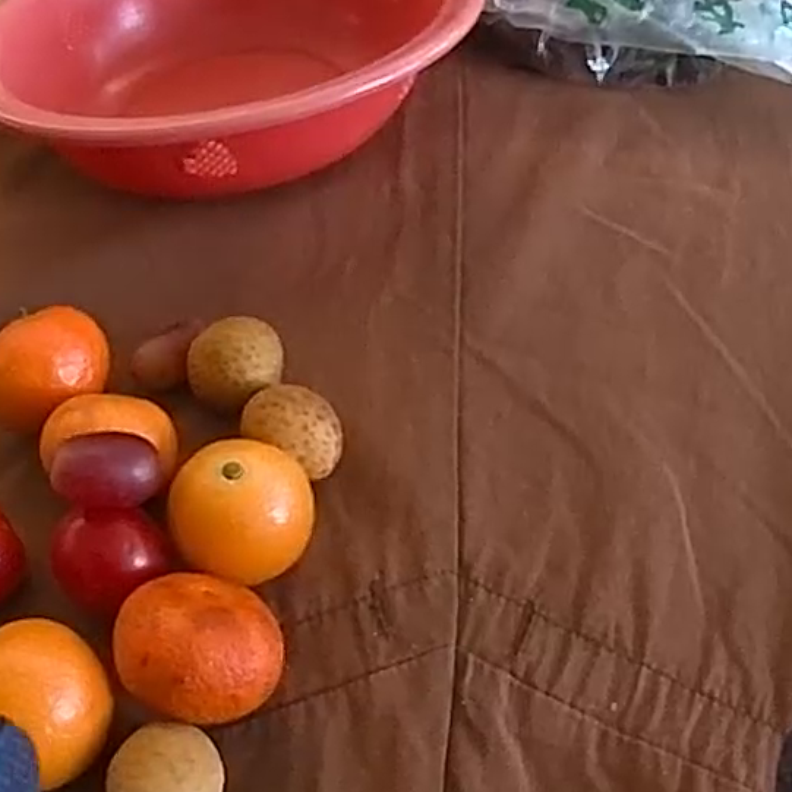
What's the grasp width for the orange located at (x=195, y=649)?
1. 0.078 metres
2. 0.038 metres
2
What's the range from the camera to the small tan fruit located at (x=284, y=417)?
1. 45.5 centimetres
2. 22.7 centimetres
2
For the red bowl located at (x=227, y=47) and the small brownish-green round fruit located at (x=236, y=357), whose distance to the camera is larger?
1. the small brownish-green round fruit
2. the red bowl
2
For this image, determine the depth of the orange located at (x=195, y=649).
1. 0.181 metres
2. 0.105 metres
1
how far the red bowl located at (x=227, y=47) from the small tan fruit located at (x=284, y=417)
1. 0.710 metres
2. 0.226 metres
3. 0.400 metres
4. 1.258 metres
2
